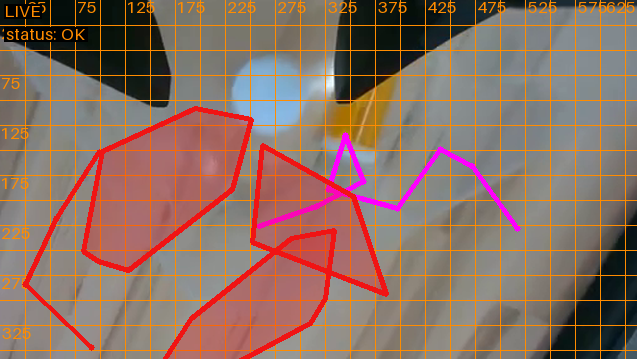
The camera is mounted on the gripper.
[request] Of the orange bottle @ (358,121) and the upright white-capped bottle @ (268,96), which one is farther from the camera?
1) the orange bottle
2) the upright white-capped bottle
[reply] 1
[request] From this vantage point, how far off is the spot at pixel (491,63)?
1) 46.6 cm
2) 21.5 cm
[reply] 2
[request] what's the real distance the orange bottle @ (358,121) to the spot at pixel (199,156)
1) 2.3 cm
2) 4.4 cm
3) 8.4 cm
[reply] 3
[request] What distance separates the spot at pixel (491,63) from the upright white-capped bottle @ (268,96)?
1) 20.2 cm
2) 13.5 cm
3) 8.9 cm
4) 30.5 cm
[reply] 2
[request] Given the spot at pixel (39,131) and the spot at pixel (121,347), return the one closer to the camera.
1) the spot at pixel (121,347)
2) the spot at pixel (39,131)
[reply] 2
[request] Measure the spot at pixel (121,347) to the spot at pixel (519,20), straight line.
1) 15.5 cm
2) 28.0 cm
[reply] 2
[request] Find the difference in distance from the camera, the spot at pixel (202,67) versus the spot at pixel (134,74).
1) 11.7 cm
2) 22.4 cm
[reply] 1
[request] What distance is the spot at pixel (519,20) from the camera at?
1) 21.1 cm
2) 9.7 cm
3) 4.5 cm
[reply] 1
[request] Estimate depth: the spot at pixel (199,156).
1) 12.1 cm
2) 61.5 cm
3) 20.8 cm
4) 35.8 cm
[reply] 3
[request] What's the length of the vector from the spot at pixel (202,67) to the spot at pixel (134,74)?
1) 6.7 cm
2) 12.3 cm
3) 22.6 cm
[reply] 2
